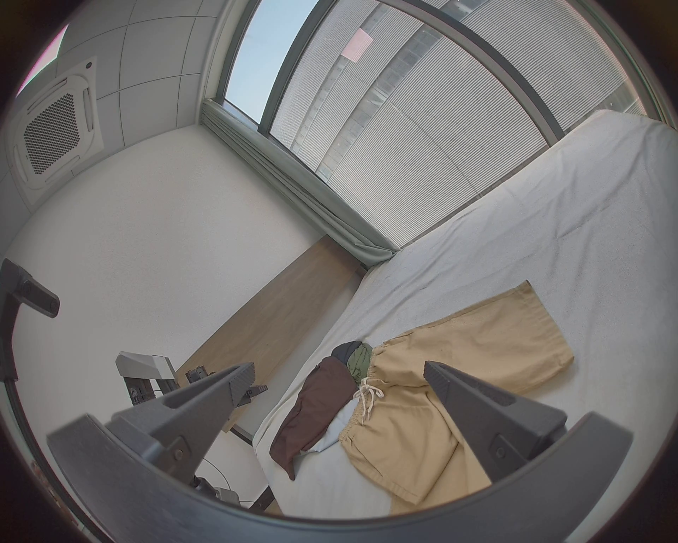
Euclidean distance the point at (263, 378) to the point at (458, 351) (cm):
93.6
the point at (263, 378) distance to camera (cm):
85.8
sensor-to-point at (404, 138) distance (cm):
95.5
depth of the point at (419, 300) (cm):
62.4
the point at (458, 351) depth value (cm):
31.8
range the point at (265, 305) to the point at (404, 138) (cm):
135.0
